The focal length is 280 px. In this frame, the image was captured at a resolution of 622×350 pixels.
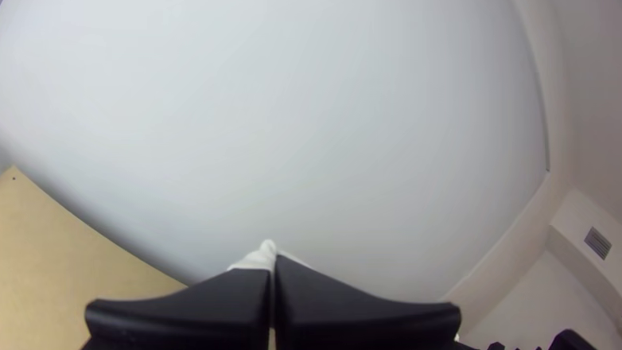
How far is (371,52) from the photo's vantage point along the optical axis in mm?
541

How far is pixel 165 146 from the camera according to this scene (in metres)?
0.484

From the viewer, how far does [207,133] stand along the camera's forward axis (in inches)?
19.79

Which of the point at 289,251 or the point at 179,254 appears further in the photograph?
the point at 289,251

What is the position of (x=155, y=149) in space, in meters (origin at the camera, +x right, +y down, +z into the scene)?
(-0.304, -0.054, 0.479)

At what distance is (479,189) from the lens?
0.839 meters

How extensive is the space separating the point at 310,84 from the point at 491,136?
638mm

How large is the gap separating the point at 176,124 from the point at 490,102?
0.855 meters

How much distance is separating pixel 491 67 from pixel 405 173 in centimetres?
44.0

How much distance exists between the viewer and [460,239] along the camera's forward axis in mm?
922

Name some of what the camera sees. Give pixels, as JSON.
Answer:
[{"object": "small vent", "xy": [598, 243]}]

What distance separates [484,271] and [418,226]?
748 mm

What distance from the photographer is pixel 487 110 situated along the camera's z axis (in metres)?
0.704

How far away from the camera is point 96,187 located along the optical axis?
18.03 inches

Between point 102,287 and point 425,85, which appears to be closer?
point 102,287

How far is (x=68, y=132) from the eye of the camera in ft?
1.293

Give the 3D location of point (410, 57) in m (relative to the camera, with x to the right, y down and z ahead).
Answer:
(0.237, -0.271, 0.570)
